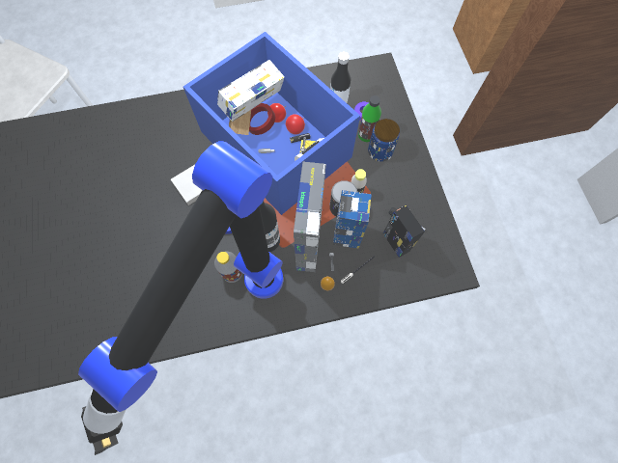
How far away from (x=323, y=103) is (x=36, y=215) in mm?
926

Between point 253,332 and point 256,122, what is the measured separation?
2.237 ft

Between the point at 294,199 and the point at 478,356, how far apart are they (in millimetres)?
1322

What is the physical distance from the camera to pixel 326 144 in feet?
3.660

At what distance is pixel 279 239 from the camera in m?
1.217

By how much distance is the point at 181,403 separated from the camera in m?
1.904

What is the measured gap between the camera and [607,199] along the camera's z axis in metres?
2.136

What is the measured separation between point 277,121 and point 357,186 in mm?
360

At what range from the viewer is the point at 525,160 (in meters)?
2.362

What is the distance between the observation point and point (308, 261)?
43.82 inches

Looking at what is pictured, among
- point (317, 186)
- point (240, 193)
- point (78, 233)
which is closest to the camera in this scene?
point (240, 193)

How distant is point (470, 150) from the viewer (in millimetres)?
2331

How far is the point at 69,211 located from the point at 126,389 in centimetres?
81.9

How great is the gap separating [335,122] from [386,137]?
0.158 m

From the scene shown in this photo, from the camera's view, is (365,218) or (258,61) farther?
(258,61)

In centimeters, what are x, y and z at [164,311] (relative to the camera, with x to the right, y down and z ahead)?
(-22.4, 12.4, 65.0)

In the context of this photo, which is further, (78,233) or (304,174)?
(78,233)

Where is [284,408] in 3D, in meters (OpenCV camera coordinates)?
(-0.112, 0.806, 1.899)

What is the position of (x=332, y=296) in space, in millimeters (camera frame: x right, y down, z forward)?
(67, 184, 1182)

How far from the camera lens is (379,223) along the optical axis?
126.2 centimetres

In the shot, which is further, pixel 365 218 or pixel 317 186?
pixel 365 218

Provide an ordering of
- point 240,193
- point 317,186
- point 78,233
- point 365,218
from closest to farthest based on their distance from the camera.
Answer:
point 240,193 → point 317,186 → point 365,218 → point 78,233

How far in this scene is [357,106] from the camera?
4.552 feet
